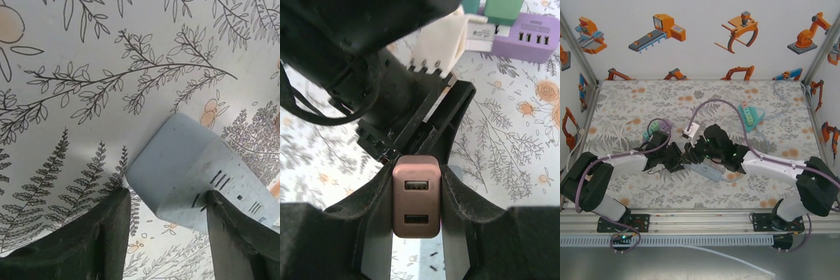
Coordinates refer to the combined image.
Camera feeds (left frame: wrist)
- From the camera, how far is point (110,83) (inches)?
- 4.5 in
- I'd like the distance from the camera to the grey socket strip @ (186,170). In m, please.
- 0.128 m
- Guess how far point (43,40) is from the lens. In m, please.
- 0.092 m
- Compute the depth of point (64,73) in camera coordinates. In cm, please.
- 10.1 cm
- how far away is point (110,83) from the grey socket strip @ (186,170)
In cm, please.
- 4.7 cm
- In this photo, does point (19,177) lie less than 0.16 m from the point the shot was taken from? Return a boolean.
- true
